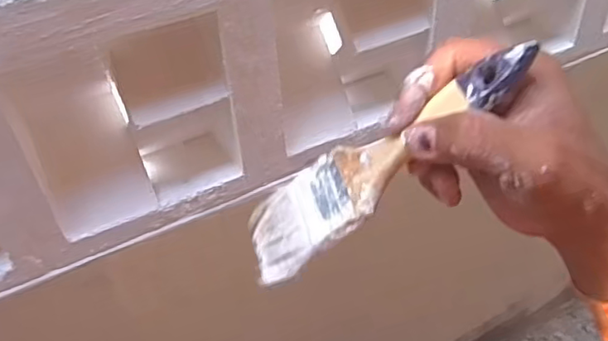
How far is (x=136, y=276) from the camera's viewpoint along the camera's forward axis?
31.65 inches

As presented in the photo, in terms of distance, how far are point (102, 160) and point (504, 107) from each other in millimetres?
337

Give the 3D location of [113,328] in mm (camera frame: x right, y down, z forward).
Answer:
(-250, 208, 784)

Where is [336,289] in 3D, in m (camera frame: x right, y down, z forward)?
(0.050, 0.183, 0.920)

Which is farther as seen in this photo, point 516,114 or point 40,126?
point 40,126

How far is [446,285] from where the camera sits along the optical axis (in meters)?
0.950

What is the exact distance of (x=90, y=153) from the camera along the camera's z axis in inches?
19.53

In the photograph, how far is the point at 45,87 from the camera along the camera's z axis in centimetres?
47.2

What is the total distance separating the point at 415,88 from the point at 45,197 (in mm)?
303

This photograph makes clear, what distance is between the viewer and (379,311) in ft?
3.060

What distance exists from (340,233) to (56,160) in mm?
279

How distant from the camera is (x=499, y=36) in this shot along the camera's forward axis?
2.144 feet

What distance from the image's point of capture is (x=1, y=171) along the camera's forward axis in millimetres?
425

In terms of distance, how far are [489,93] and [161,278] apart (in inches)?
25.08

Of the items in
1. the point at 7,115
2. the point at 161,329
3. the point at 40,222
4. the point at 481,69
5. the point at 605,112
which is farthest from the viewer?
the point at 605,112

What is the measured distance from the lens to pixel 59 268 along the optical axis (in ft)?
1.641

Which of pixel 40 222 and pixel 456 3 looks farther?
pixel 456 3

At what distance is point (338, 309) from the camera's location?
3.016 ft

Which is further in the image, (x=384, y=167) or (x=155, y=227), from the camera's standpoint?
(x=155, y=227)

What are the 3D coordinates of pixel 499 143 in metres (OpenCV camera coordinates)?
(0.089, -0.012, 0.271)

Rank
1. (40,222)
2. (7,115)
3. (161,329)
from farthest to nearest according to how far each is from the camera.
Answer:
(161,329), (40,222), (7,115)

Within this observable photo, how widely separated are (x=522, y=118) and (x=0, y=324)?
62.1 cm

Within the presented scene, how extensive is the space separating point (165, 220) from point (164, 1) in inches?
7.78
